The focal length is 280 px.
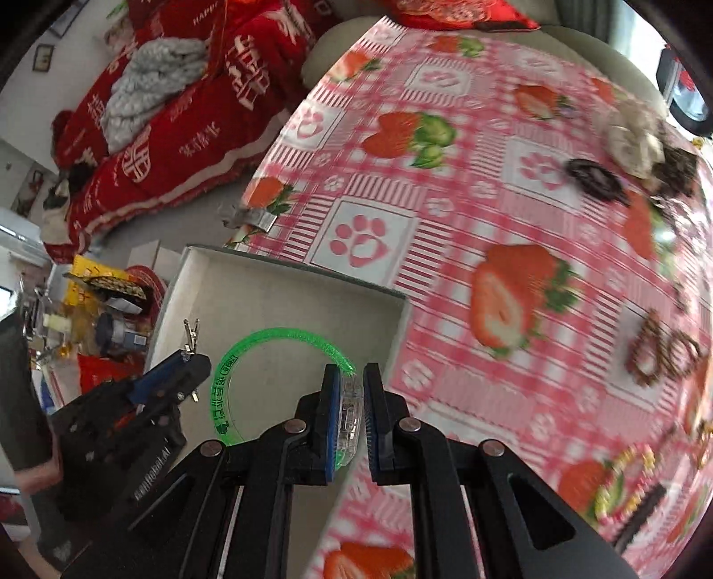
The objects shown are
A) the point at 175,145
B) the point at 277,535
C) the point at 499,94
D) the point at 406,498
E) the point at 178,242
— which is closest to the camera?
the point at 277,535

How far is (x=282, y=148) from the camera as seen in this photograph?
0.257 m

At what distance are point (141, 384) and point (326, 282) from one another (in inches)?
5.89

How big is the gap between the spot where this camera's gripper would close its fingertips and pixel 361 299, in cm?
6.5

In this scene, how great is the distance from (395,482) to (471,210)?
0.617 feet

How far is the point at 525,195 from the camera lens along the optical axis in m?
0.173

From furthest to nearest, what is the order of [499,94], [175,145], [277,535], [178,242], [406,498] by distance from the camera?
1. [178,242]
2. [175,145]
3. [499,94]
4. [406,498]
5. [277,535]

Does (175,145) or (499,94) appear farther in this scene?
(175,145)

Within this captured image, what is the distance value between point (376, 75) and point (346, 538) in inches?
19.11

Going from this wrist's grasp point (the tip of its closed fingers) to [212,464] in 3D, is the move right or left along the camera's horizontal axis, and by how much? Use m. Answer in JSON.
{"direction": "left", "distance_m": 0.038}

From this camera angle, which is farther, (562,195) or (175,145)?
(175,145)

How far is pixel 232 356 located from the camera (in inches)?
5.01

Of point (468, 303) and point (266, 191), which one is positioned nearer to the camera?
point (468, 303)

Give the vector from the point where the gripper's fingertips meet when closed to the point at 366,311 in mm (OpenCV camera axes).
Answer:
(11, -32, 52)

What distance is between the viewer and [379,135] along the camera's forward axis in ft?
0.753

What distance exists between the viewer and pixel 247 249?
247 mm

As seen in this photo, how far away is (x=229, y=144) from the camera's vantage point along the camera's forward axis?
0.800 m

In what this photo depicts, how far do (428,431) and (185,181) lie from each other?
4.228 ft

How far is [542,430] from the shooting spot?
13.4 centimetres

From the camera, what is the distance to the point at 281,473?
57 millimetres

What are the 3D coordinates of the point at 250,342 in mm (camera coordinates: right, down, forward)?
(-49, 19, 130)

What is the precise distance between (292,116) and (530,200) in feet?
0.842

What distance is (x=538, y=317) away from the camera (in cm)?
15.2

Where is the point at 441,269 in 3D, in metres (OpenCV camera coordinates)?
(0.064, -0.024, 0.182)

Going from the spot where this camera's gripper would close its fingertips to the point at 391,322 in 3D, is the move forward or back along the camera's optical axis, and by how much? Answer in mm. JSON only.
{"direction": "forward", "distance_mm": 46}

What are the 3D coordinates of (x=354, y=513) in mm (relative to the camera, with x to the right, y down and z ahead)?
(4, 153, 157)

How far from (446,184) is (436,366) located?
14.1 cm
